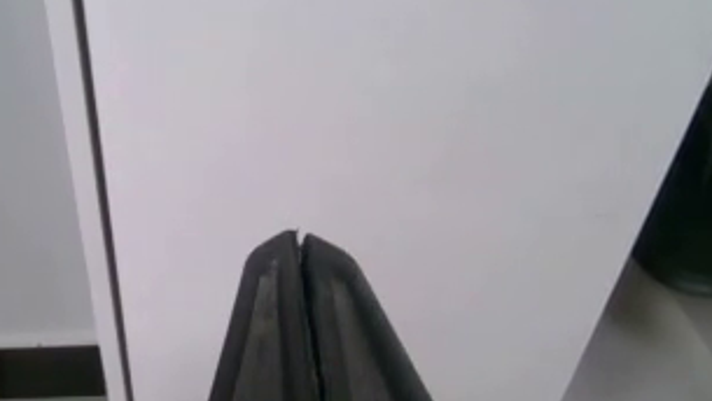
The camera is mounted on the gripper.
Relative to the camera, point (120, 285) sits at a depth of 0.320 metres.
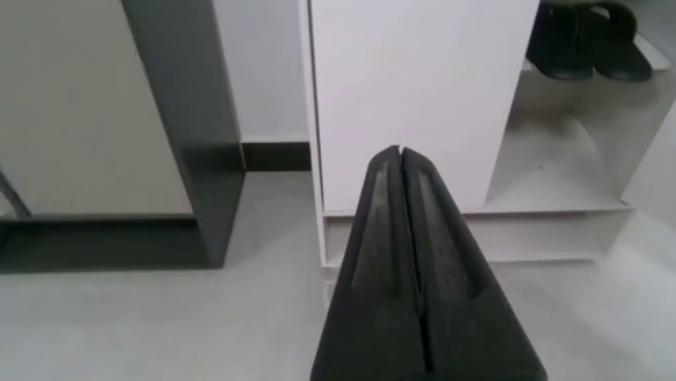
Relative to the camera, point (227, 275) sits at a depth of 0.721 metres.
